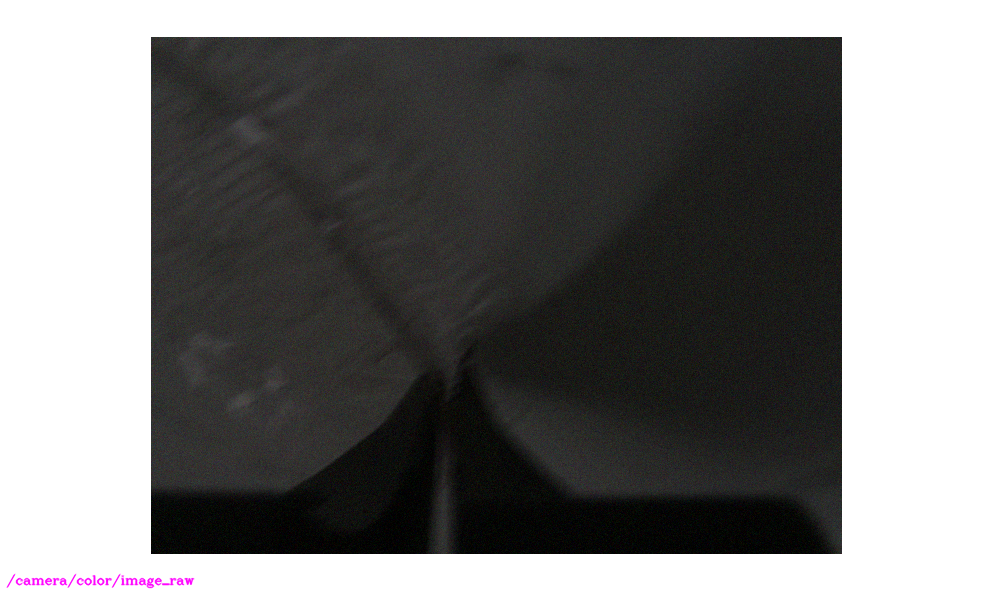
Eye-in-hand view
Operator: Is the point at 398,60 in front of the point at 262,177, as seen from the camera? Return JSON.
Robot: {"result": true}
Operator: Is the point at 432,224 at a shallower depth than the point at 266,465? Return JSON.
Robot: {"result": true}
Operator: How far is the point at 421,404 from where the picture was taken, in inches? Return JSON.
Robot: {"result_in": 4.5}
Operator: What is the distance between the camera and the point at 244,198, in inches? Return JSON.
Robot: {"result_in": 5.3}
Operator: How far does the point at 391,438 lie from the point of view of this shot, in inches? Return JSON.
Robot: {"result_in": 3.8}
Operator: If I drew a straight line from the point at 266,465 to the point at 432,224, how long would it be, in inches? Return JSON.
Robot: {"result_in": 6.5}
